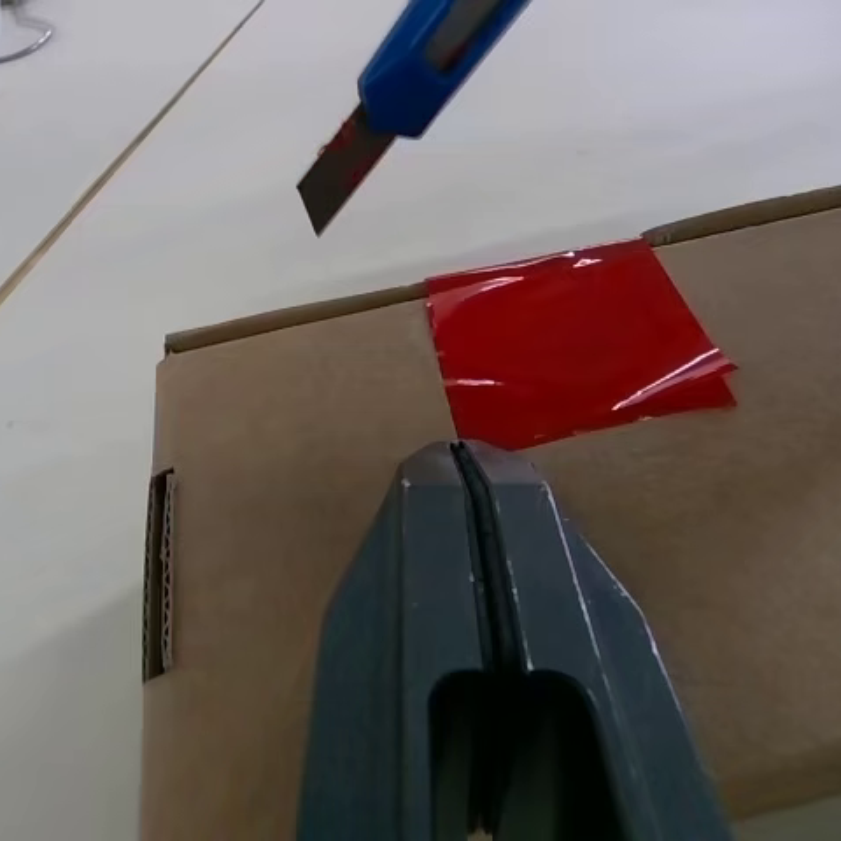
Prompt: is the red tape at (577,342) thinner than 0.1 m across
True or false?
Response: true

